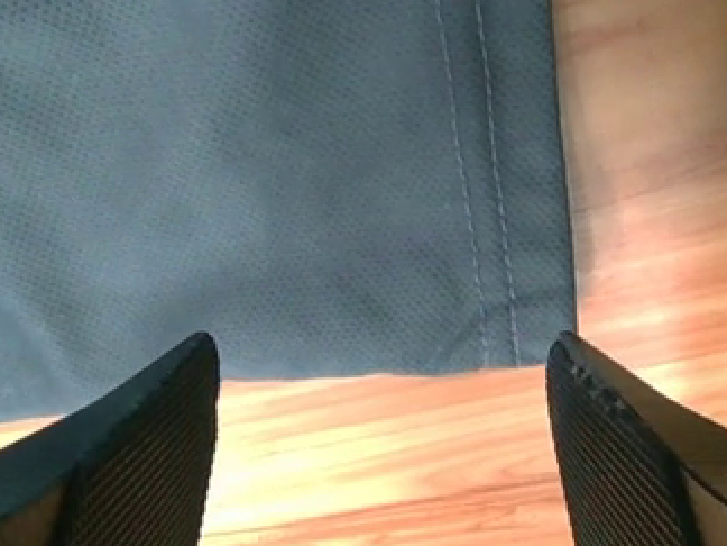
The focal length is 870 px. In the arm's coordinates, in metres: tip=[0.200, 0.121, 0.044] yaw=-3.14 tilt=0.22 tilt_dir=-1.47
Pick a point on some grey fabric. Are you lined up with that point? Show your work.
Grey fabric: at (115, 32)
Where the gripper would land: (390, 254)
Offset right in the image ~ -0.046 m
Offset up in the image ~ 0.047 m
Image right, in the arm's axes = (cos(yaw), sin(yaw)) = (cos(-3.14), sin(-3.14)) = (-1.000, -0.002)
Image up, in the arm's axes = (-sin(yaw), cos(yaw)) = (0.002, -1.000)
Move = offset right * image right + offset up * image up = -0.046 * (-1.000, -0.002) + 0.047 * (0.002, -1.000) = (0.046, -0.047) m
Goal = tip + move = (0.200, 0.121) + (0.046, -0.047) = (0.246, 0.074) m
Length of the move = sqrt(0.046**2 + (-0.047)**2) = 0.066 m
Lined up (within 0.02 m)? 0.066 >= 0.02, so no
